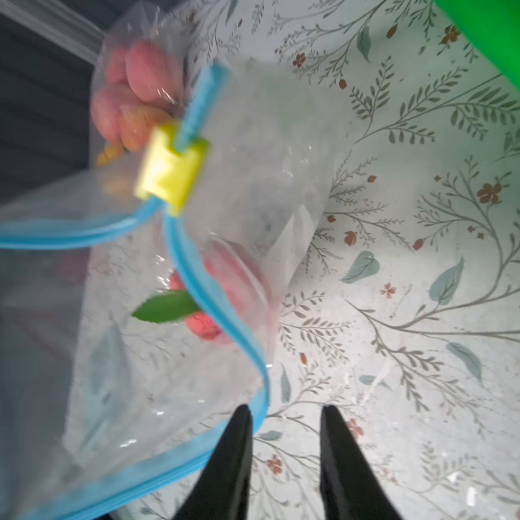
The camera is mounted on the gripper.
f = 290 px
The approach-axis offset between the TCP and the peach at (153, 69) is 0.357 metres.
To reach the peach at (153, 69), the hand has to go left.
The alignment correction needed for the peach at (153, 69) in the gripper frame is 0.173 metres to the left and 0.119 metres up.
